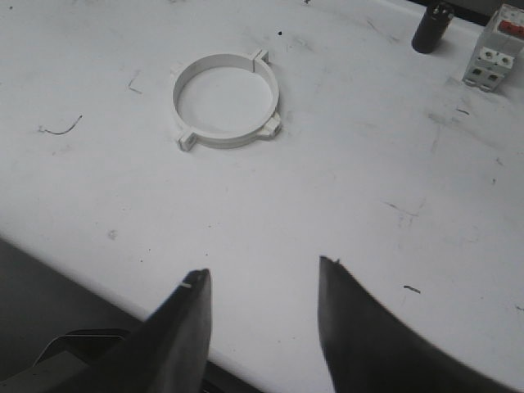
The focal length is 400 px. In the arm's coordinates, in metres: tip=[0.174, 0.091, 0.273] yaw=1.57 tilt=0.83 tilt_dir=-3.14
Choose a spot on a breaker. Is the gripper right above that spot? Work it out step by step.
Breaker: at (501, 41)
Going straight down, the gripper lands at: (272, 362)
Error right in the picture ≈ 0.246 m
Error up in the picture ≈ 0.300 m
Picture right, in the arm's axes = (cos(yaw), sin(yaw)) = (cos(1.57), sin(1.57)) = (0.001, 1.000)
Picture up, in the arm's axes = (-sin(yaw), cos(yaw)) = (-1.000, 0.001)
Move = error right * picture right + error up * picture up = 0.246 * (0.001, 1.000) + 0.300 * (-1.000, 0.001) = (-0.300, 0.246) m
Target = tip + move = (0.174, 0.091) + (-0.300, 0.246) = (-0.126, 0.337) m
Distance to move = sqrt((-0.300)^2 + 0.246^2) = 0.388 m
Lined up (within 0.02 m)? 0.388 >= 0.02, so no
